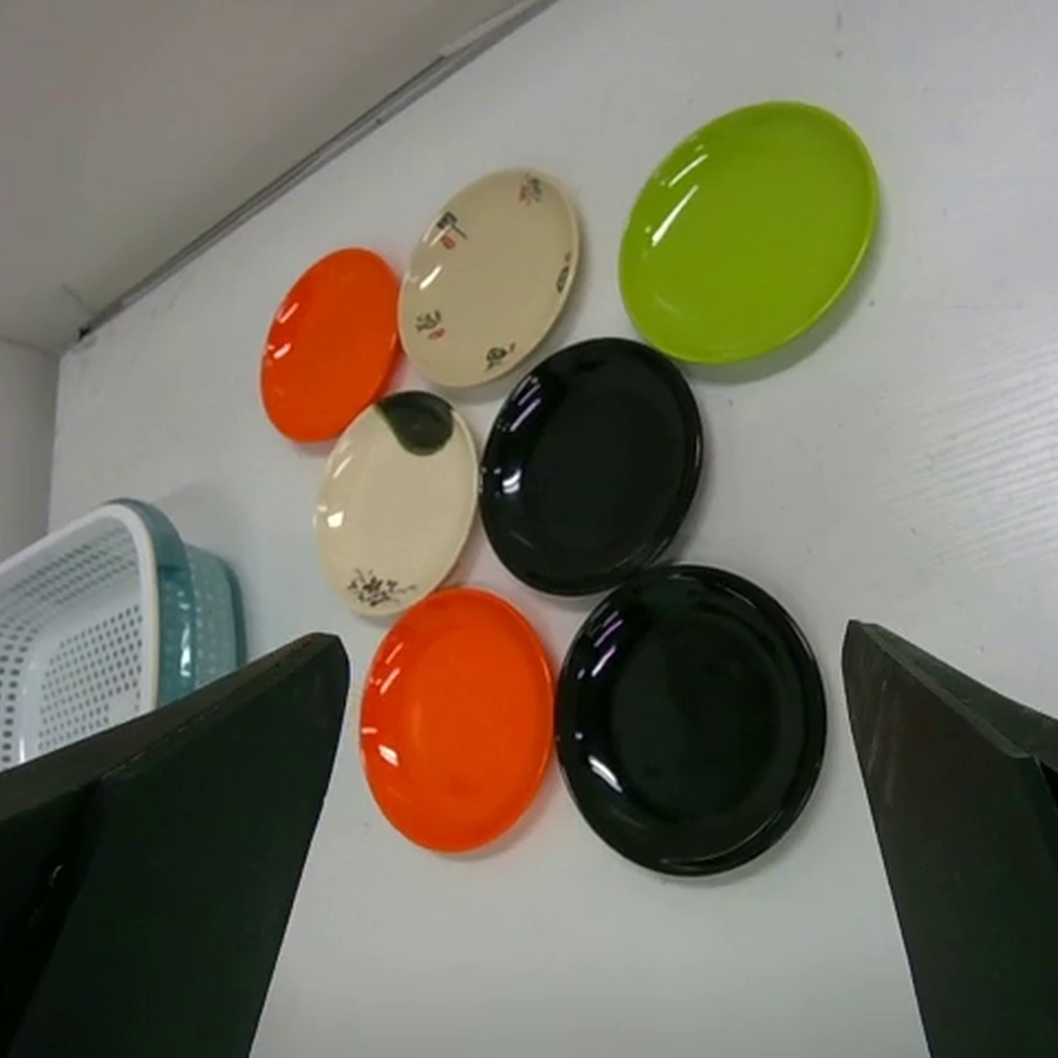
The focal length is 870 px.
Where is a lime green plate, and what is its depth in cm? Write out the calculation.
Position in the image: (748, 232)
Opposite edges: (644, 336), (850, 130)
Span in the image = √((850 - 644)² + (336 - 130)²) = 291 px
Real span ≈ 15.0 cm
Depth = focal length × real span / span in the image = 870 × 15.0 / 291 = 44.8 cm
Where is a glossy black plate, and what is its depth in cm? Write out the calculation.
Position in the image: (691, 699)
Opposite edges: (692, 567), (692, 873)
Span in the image = 873 - 567 = 306 px
Real span ≈ 14.7 cm
Depth = focal length × real span / span in the image = 870 × 14.7 / 306 = 41.8 cm
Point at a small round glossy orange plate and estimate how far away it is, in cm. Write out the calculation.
Position in the image: (459, 704)
Opposite edges: (457, 589), (457, 851)
Span in the image = 851 - 589 = 262 px
Real span ≈ 15.0 cm
Depth = focal length × real span / span in the image = 870 × 15.0 / 262 = 49.8 cm
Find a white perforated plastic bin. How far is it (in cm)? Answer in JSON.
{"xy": [98, 627], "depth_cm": 75.0}
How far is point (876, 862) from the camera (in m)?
0.380
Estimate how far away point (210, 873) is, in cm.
10.1
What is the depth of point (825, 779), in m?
0.399
